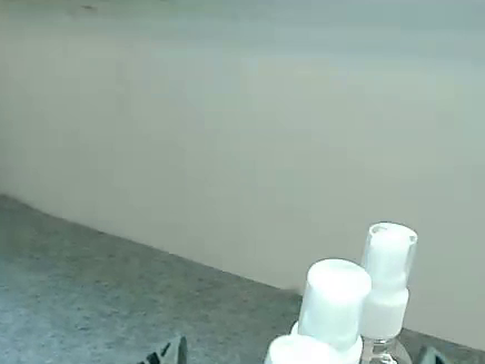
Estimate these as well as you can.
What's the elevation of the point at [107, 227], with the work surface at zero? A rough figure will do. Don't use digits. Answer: Zero centimetres
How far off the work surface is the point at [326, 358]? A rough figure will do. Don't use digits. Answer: Fourteen centimetres
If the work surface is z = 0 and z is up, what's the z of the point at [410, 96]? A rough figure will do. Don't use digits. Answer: Seventeen centimetres
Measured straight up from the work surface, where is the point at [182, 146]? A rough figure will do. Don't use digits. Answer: Eleven centimetres
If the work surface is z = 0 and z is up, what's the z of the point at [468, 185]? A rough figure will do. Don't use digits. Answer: Twelve centimetres
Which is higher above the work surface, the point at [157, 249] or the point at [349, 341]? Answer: The point at [349, 341]
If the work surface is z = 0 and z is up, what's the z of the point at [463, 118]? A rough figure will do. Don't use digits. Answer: Sixteen centimetres
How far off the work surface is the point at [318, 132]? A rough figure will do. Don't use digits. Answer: Fourteen centimetres
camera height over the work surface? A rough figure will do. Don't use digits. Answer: Twenty-one centimetres
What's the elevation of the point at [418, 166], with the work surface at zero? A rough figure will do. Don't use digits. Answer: Thirteen centimetres
